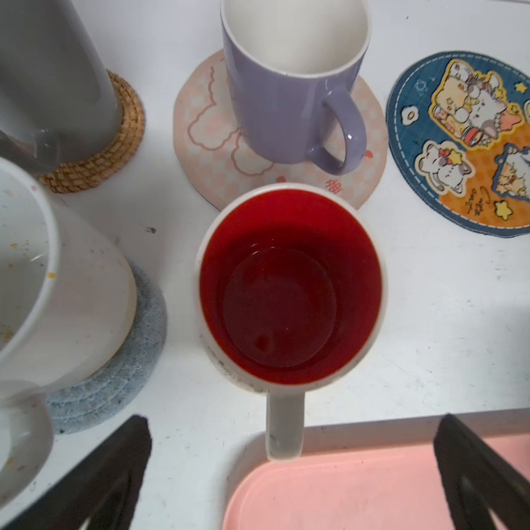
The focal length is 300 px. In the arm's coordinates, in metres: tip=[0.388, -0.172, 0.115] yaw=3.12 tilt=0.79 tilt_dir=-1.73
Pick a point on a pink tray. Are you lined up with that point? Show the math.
Pink tray: pixel (361, 488)
Where the gripper would land, going straight down: (280, 412)
Gap right in the image ≈ 0.056 m
Gap up in the image ≈ -0.051 m
Image right, in the arm's axes = (cos(yaw), sin(yaw)) = (cos(3.12), sin(3.12)) = (-1.000, 0.022)
Image up, in the arm's axes = (-sin(yaw), cos(yaw)) = (-0.022, -1.000)
Move = gap right · image right + gap up · image up = 0.056 · (-1.000, 0.022) + (-0.051) · (-0.022, -1.000) = (-0.055, 0.052) m
Goal = tip + move = (0.388, -0.172) + (-0.055, 0.052) = (0.333, -0.120) m
Length of the move = √((-0.055)² + 0.052²) = 0.076 m
Lined up (within 0.02 m)? 0.076 ≥ 0.02, so no
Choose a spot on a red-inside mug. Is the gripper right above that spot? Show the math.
Red-inside mug: pixel (290, 271)
Where the gripper would land, going straight down: (280, 412)
Gap right in the image ≈ 0.012 m
Gap up in the image ≈ 0.073 m
Image right, in the arm's axes = (cos(yaw), sin(yaw)) = (cos(3.12), sin(3.12)) = (-1.000, 0.022)
Image up, in the arm's axes = (-sin(yaw), cos(yaw)) = (-0.022, -1.000)
Move = gap right · image right + gap up · image up = 0.012 · (-1.000, 0.022) + 0.073 · (-0.022, -1.000) = (-0.014, -0.073) m
Goal = tip + move = (0.388, -0.172) + (-0.014, -0.073) = (0.374, -0.245) m
Length of the move = √((-0.014)² + (-0.073)²) = 0.074 m
Lined up (within 0.02 m)? 0.074 ≥ 0.02, so no
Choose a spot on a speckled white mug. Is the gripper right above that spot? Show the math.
Speckled white mug: pixel (1, 289)
Where the gripper would land, going straight down: (280, 412)
Gap right in the image ≈ -0.159 m
Gap up in the image ≈ 0.057 m
Image right, in the arm's axes = (cos(yaw), sin(yaw)) = (cos(3.12), sin(3.12)) = (-1.000, 0.022)
Image up, in the arm's axes = (-sin(yaw), cos(yaw)) = (-0.022, -1.000)
Move = gap right · image right + gap up · image up = -0.159 · (-1.000, 0.022) + 0.057 · (-0.022, -1.000) = (0.158, -0.060) m
Goal = tip + move = (0.388, -0.172) + (0.158, -0.060) = (0.546, -0.232) m
Length of the move = √(0.158² + (-0.060)²) = 0.169 m
Lined up (within 0.02 m)? 0.169 ≥ 0.02, so no
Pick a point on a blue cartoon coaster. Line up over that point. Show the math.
Blue cartoon coaster: pixel (482, 146)
Where the gripper would land, going straight down: (280, 412)
Gap right in the image ≈ 0.186 m
Gap up in the image ≈ 0.188 m
Image right, in the arm's axes = (cos(yaw), sin(yaw)) = (cos(3.12), sin(3.12)) = (-1.000, 0.022)
Image up, in the arm's axes = (-sin(yaw), cos(yaw)) = (-0.022, -1.000)
Move = gap right · image right + gap up · image up = 0.186 · (-1.000, 0.022) + 0.188 · (-0.022, -1.000) = (-0.190, -0.184) m
Goal = tip + move = (0.388, -0.172) + (-0.190, -0.184) = (0.198, -0.356) m
Length of the move = √((-0.190)² + (-0.184)²) = 0.264 m
Lined up already (within 0.02 m)? 0.264 ≥ 0.02, so no
